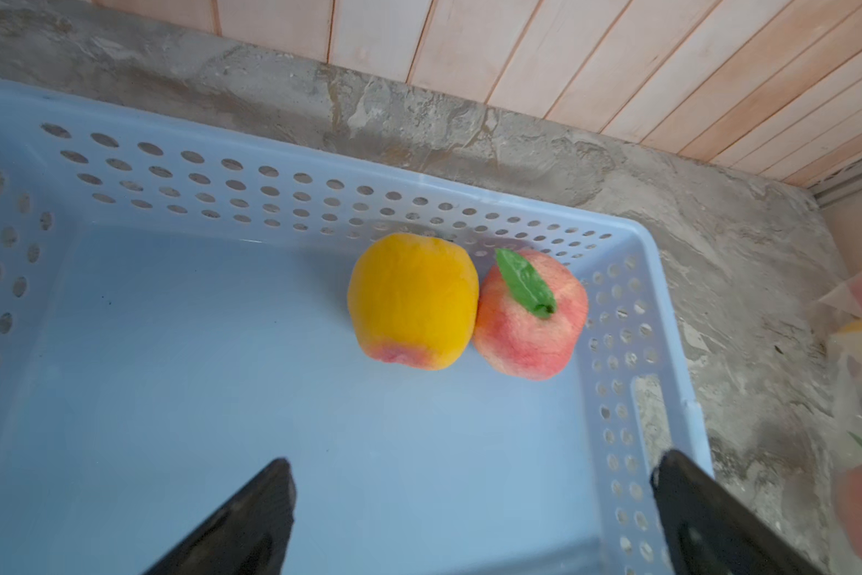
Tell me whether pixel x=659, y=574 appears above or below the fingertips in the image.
Below.
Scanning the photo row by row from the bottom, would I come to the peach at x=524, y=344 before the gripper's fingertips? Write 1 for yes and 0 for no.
0.
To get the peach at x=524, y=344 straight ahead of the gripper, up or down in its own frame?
Down.
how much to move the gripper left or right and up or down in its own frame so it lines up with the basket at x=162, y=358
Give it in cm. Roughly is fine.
Left by 16 cm, down by 4 cm.
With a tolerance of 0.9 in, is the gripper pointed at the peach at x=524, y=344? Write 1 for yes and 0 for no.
0
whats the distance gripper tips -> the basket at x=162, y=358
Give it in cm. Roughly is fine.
Roughly 18 cm.
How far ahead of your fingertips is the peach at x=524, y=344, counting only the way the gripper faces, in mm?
Roughly 102 mm.
